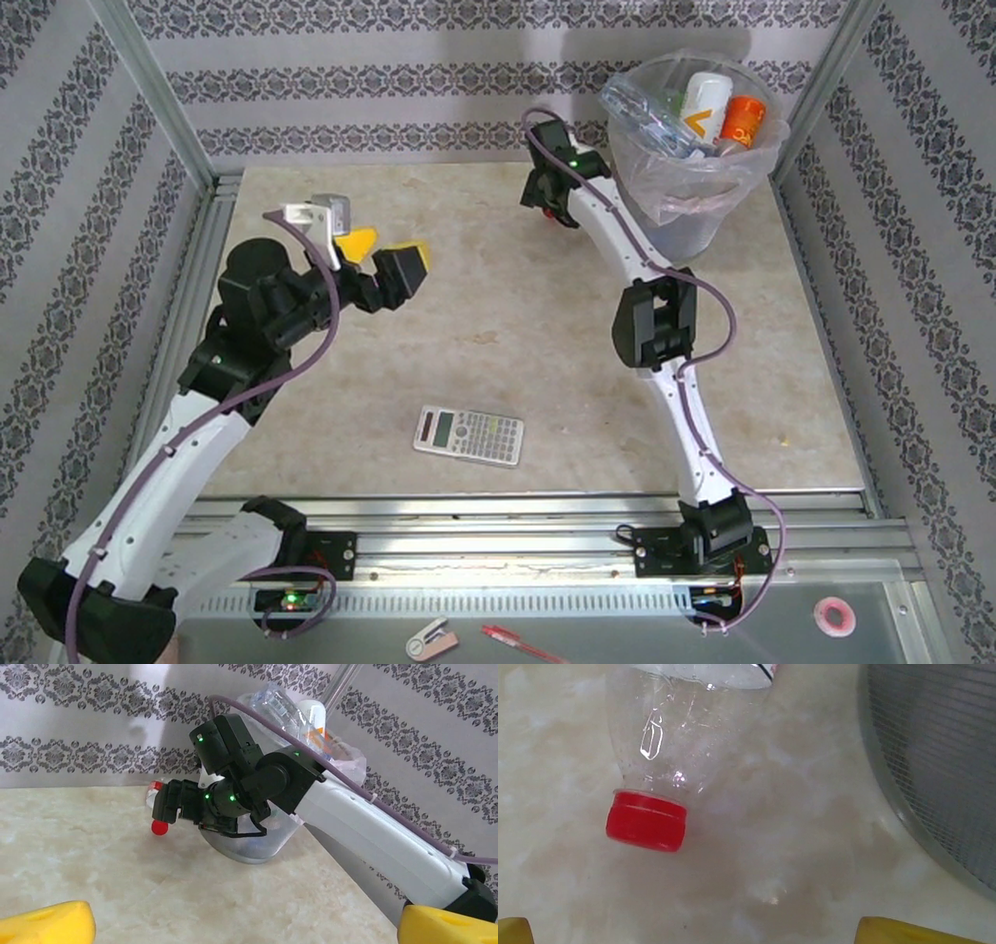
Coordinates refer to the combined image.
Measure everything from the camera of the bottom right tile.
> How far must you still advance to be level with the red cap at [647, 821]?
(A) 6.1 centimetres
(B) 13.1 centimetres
(A) 6.1 centimetres
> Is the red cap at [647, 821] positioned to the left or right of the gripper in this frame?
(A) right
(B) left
(B) left
